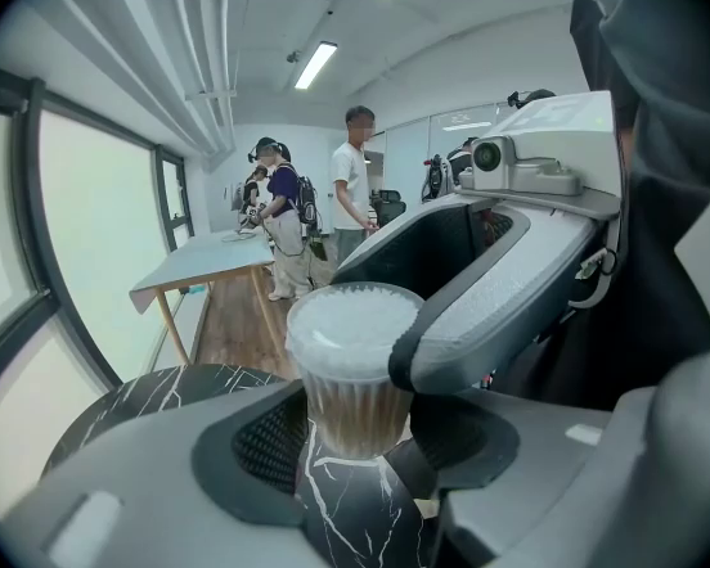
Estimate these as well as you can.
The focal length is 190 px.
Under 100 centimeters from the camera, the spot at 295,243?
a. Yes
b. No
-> b
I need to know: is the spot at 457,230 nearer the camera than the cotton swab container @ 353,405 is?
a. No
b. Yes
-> a
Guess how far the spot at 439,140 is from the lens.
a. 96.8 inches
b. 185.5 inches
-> a
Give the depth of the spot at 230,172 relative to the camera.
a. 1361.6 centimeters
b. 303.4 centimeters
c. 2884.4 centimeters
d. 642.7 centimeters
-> b
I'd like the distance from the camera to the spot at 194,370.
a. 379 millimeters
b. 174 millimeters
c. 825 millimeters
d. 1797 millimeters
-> a
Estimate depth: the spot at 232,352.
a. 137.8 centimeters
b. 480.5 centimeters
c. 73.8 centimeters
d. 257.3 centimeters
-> a
